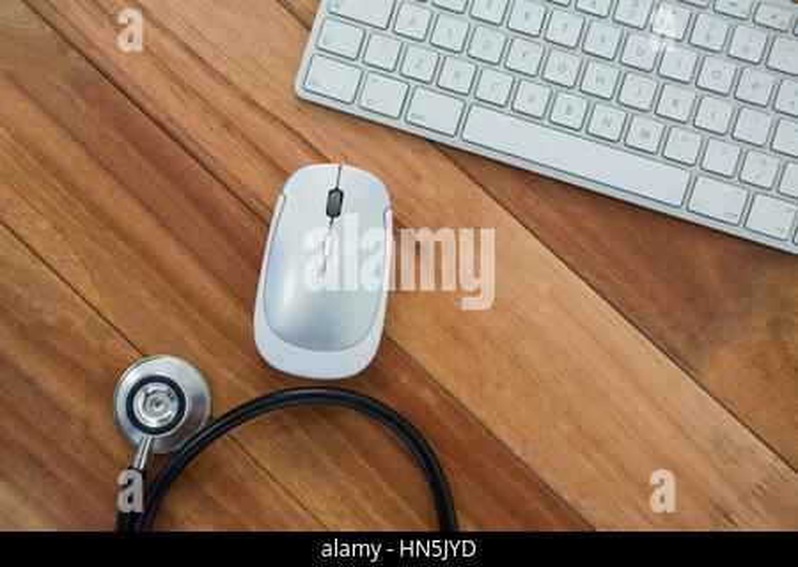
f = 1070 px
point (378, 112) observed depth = 50.4 cm
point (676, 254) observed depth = 51.1 cm
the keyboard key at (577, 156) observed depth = 50.2 cm
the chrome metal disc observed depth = 49.3 cm
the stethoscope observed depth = 49.2 cm
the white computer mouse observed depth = 47.0 cm
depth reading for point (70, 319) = 49.9 cm
